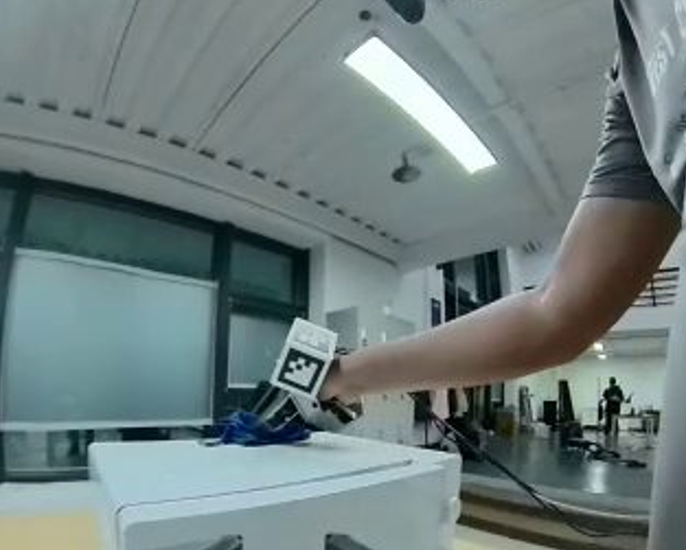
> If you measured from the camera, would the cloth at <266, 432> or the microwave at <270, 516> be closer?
The microwave.
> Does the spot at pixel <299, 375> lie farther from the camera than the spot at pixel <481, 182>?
No.
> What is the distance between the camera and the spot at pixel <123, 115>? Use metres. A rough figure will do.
About 2.1 metres.
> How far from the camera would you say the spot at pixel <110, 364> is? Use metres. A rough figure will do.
About 2.1 metres.
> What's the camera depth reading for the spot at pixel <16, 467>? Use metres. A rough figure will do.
About 1.4 metres.
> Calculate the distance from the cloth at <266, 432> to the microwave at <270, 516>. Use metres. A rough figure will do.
About 0.3 metres.
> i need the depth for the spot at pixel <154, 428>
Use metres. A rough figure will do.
About 2.2 metres.
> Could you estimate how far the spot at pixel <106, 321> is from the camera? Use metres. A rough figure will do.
About 2.2 metres.
